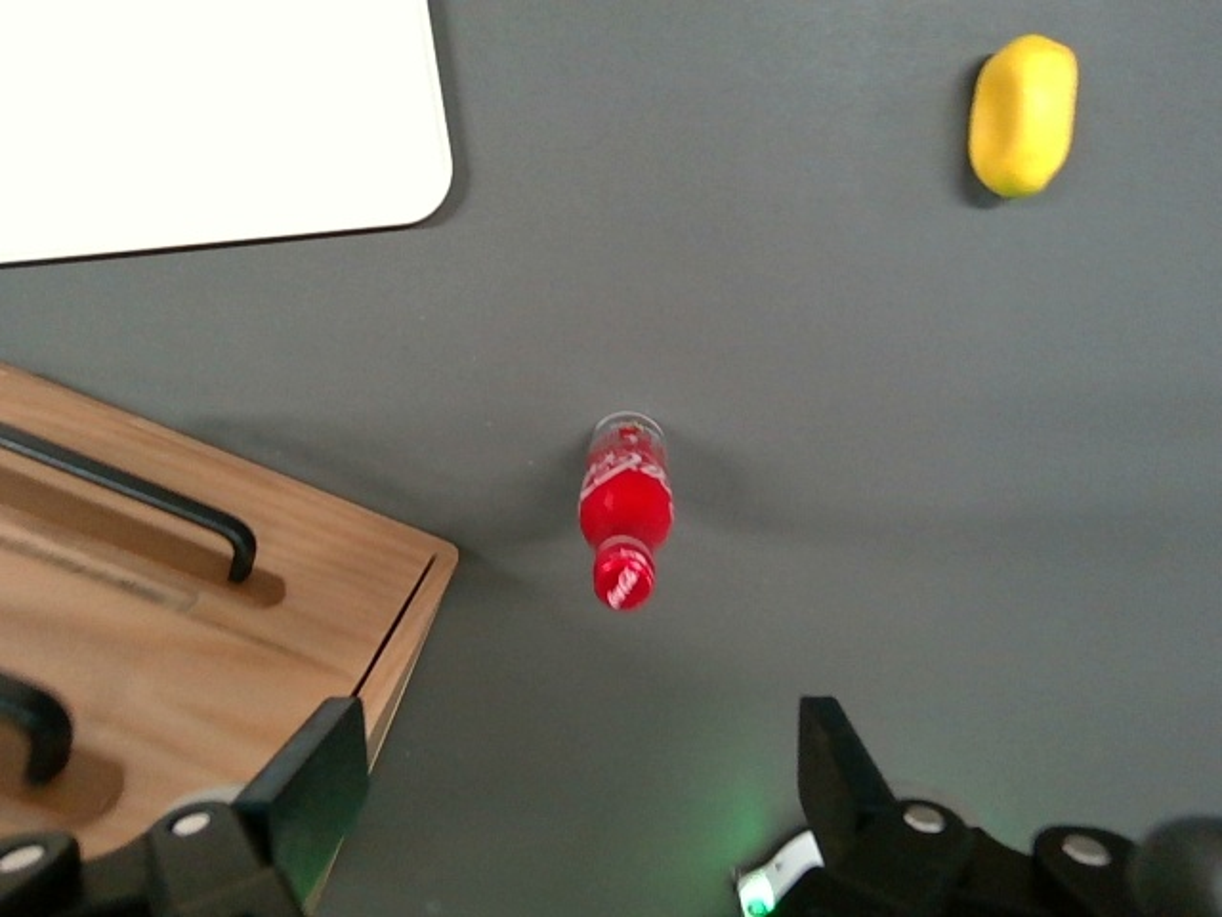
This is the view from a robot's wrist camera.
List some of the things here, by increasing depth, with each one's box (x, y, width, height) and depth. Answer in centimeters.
wooden drawer box: [0, 365, 456, 491]; 32.1 cm
red soda bottle: [579, 413, 95, 198]; 37.8 cm
yellow plastic object: [968, 34, 111, 165]; 39.4 cm
white board: [0, 0, 453, 264]; 43.2 cm

